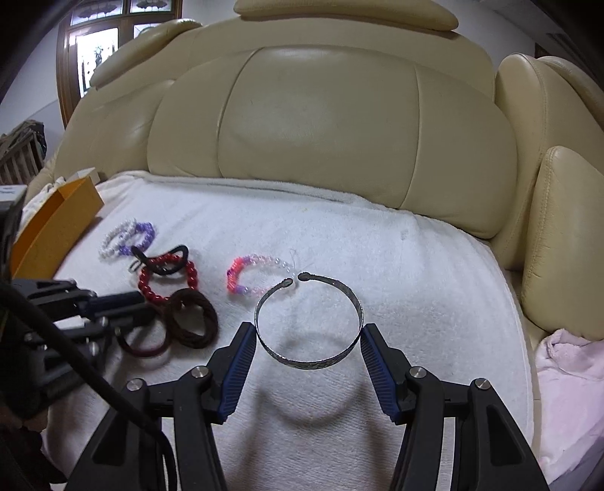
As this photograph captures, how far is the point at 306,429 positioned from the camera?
11.1cm

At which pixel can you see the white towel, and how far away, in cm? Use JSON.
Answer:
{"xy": [415, 283], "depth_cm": 19.0}

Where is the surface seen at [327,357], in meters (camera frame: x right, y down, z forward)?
(0.014, 0.060, 0.144)

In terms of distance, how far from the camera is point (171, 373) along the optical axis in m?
0.131

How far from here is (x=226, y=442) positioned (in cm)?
10.3

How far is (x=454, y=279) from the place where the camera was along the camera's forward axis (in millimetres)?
199

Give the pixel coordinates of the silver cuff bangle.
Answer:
(310, 321)

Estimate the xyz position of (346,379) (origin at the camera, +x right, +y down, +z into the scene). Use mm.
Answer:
(26, 71, 132)

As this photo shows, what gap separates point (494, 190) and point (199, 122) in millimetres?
477

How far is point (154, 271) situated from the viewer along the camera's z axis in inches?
7.12

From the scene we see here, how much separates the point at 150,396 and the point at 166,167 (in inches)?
16.01

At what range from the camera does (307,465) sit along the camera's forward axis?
0.096 meters

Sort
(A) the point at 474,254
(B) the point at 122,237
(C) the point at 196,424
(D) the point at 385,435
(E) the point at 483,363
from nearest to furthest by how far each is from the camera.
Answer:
(C) the point at 196,424 < (D) the point at 385,435 < (E) the point at 483,363 < (B) the point at 122,237 < (A) the point at 474,254

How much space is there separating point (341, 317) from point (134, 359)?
164 millimetres

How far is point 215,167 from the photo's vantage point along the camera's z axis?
308mm

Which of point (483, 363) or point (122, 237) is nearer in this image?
point (483, 363)

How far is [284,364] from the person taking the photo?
0.141 metres

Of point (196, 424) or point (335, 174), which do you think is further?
point (335, 174)

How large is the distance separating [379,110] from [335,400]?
31.6 cm
